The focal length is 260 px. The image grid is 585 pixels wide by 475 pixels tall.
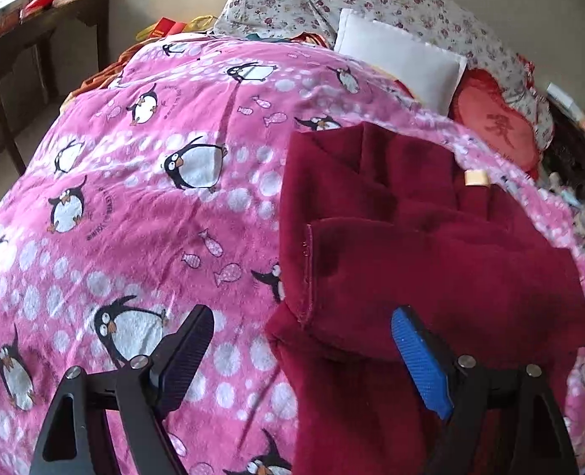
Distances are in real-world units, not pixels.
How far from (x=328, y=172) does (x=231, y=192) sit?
7.5 cm

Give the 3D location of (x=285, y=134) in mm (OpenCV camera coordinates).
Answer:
(-6, -84, 200)

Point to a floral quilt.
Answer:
(389, 0)

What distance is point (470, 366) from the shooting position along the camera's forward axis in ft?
0.200

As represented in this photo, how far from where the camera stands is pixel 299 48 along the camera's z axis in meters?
0.288

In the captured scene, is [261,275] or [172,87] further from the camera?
[172,87]

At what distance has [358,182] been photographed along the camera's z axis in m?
0.188

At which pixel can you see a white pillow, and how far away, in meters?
(398, 59), 0.532 meters

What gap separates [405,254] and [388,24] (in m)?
0.779

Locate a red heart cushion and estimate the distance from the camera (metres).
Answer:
(499, 130), 0.557 metres

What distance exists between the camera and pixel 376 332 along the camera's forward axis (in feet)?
0.469

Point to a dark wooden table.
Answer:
(31,42)

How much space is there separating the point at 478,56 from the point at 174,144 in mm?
944

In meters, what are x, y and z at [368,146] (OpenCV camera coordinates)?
(0.061, -0.074, 0.194)

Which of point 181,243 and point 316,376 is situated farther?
point 181,243

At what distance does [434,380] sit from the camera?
0.208ft

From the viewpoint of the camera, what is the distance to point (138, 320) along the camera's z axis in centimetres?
13.7

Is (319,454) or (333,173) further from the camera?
(333,173)

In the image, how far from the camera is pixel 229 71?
236 mm

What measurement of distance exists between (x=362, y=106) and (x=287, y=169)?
170 millimetres

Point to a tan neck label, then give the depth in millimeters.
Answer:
(477,178), 222 millimeters

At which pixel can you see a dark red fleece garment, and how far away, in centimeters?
(411, 257), 16.9 centimeters

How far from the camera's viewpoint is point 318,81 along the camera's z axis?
0.825 ft
